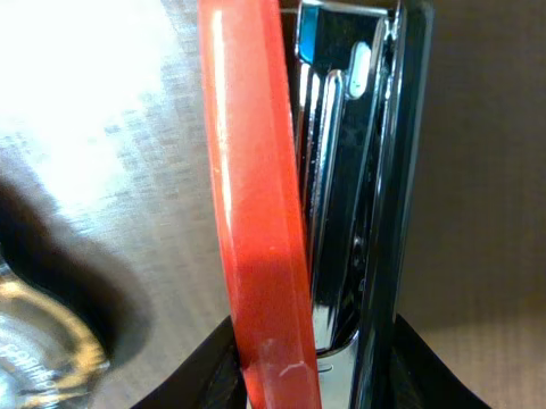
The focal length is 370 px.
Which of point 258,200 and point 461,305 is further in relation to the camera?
point 461,305

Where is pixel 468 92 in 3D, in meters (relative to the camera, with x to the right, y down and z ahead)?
(0.038, -0.022, 0.069)

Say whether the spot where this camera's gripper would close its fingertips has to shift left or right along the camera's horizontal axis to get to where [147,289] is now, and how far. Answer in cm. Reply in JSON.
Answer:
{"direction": "left", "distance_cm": 3.8}

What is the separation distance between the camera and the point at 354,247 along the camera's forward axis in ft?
0.229

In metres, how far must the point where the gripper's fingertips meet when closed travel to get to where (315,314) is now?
0.024

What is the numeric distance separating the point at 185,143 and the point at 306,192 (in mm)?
26

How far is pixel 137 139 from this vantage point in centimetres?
7.4

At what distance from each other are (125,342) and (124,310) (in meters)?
0.011

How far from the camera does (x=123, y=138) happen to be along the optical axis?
0.242 ft

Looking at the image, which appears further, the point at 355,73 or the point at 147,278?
the point at 147,278

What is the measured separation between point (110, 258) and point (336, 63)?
6.4 centimetres

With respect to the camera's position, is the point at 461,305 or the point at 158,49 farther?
the point at 461,305

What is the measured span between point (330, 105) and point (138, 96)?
0.115 feet

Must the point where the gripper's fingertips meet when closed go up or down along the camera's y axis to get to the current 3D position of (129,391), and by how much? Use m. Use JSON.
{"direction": "down", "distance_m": 0.018}

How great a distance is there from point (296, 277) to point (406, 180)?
27mm

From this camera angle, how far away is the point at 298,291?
6.6cm

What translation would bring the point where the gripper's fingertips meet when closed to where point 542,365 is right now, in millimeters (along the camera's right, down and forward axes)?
(73, 15, 9)

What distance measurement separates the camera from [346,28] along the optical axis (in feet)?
0.199

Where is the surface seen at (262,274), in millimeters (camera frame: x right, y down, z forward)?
(-2, 12, 65)

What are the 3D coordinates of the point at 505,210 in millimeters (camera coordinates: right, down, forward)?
(54, 1, 80)

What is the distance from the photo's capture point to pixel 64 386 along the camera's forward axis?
91 mm

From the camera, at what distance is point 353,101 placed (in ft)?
0.208

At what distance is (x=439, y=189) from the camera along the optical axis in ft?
0.256

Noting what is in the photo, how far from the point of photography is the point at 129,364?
0.331 ft

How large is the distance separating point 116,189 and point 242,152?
0.032 metres
